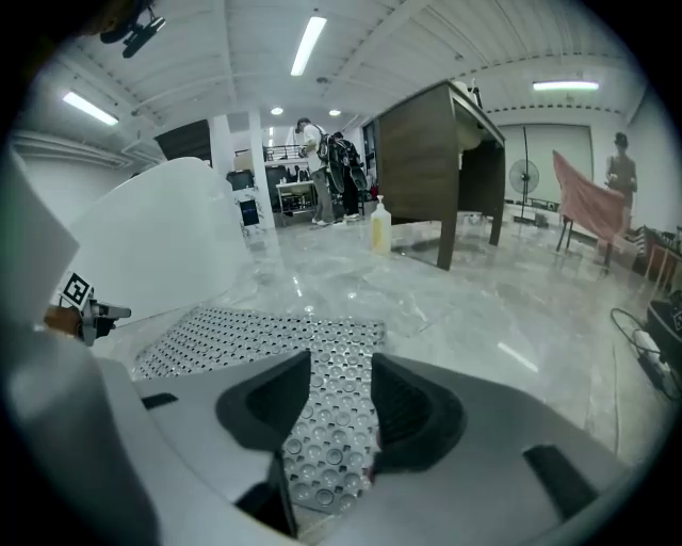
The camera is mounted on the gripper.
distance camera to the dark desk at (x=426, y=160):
20.3 in
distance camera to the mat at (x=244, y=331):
14.9 in
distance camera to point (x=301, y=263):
33.1 in
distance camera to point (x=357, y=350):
12.0 in
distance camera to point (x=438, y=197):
21.1 in
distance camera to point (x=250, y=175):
106.7 in
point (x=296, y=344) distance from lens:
13.0 in
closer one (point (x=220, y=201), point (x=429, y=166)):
Point (x=429, y=166)
